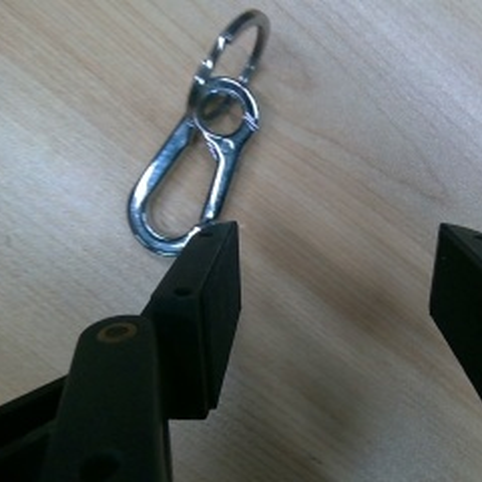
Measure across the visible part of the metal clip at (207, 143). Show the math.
True span ≈ 6.7 cm
Edges: (150, 250), (268, 29)
Span in pixels = √((268 − 150)² + (250 − 29)²) = 251 px
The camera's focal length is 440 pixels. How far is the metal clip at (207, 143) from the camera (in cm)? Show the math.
Depth = focal length × true span ÷ span in pixels = 440 × 6.7 ÷ 251 = 11.7 cm
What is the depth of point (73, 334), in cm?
11.9
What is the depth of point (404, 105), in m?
0.12
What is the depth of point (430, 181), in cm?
12.0
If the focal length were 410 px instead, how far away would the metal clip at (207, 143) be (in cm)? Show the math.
Depth = focal length × true span ÷ span in pixels = 410 × 6.7 ÷ 251 = 10.9 cm
